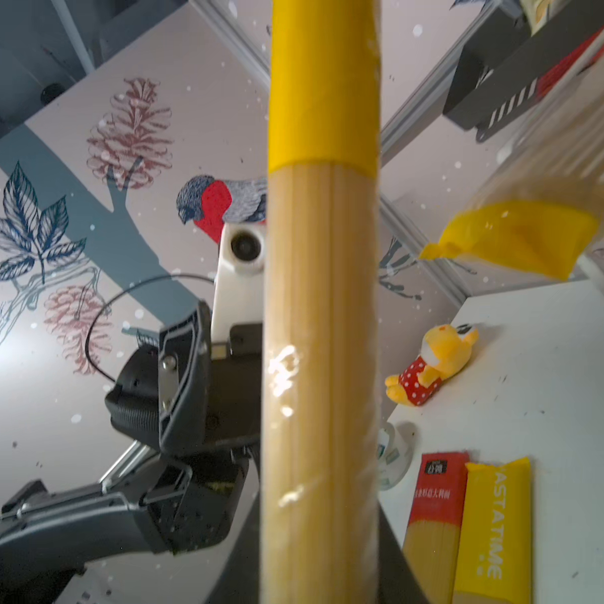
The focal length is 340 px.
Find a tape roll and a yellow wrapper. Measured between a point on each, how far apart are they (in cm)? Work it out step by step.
Tape roll: pixel (393, 445), depth ≈ 61.3 cm
Yellow wrapper: pixel (494, 564), depth ≈ 36.6 cm
Difference in the image plane ≈ 5.7 cm
Depth difference = 61.3 - 36.6 = 24.7 cm
Straight-line distance = √(difference in the image plane² + depth difference²) = √(5.7² + 24.7²) = 25.3 cm
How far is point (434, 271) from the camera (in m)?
0.894
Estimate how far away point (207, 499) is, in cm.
27.0
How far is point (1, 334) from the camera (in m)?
0.617
